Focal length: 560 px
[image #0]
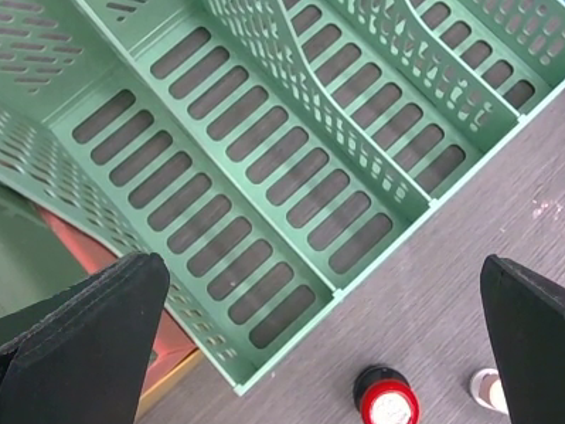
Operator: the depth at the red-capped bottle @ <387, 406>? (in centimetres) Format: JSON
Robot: {"value_cm": 32.9}
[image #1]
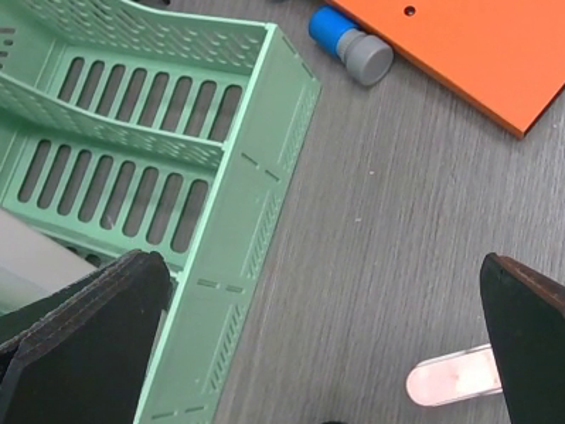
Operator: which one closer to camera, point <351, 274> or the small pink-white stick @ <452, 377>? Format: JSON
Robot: {"value": "small pink-white stick @ <452, 377>"}
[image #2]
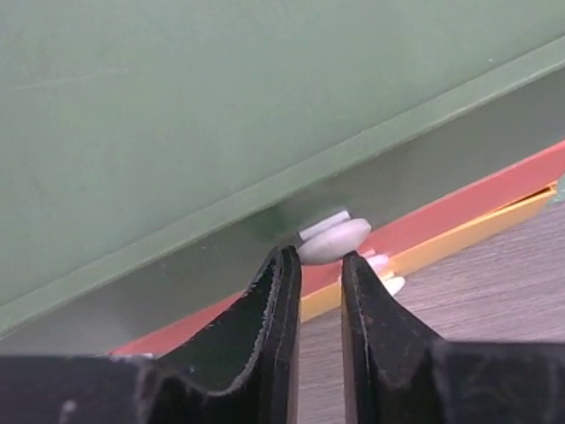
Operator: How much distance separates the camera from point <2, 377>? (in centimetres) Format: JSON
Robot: {"value_cm": 3.5}
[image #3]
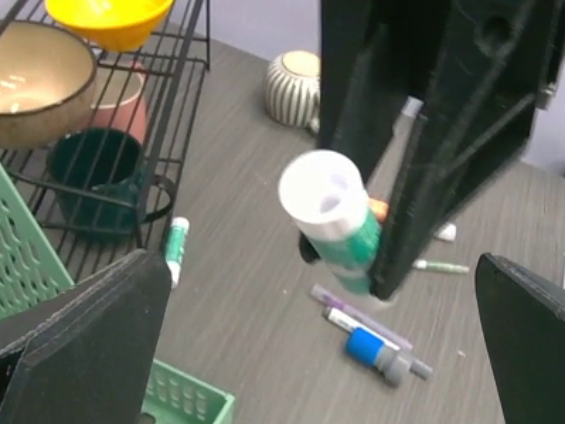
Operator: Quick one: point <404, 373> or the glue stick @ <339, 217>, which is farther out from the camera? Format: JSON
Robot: {"value": "point <404, 373>"}
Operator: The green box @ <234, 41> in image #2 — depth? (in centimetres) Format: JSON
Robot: {"value_cm": 13.0}
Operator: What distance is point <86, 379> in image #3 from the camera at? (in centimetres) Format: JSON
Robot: {"value_cm": 10.3}
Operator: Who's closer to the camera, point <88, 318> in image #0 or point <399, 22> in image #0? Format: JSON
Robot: {"value": "point <88, 318> in image #0"}
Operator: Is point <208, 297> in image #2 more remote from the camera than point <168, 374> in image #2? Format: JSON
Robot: {"value": true}
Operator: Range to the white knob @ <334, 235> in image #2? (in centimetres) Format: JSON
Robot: {"value_cm": 14.1}
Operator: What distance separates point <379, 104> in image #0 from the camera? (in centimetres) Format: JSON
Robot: {"value_cm": 43.9}
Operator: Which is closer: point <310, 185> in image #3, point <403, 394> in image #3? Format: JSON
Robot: {"value": "point <310, 185> in image #3"}
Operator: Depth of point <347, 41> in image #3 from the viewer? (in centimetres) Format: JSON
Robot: {"value_cm": 15.6}
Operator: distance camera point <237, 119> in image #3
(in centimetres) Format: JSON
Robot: {"value_cm": 76.0}
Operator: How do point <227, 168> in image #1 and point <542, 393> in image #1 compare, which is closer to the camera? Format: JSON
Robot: {"value": "point <542, 393> in image #1"}
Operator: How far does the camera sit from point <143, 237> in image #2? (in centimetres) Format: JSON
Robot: {"value_cm": 12.7}
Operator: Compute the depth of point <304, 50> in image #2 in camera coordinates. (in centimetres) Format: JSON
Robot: {"value_cm": 12.6}
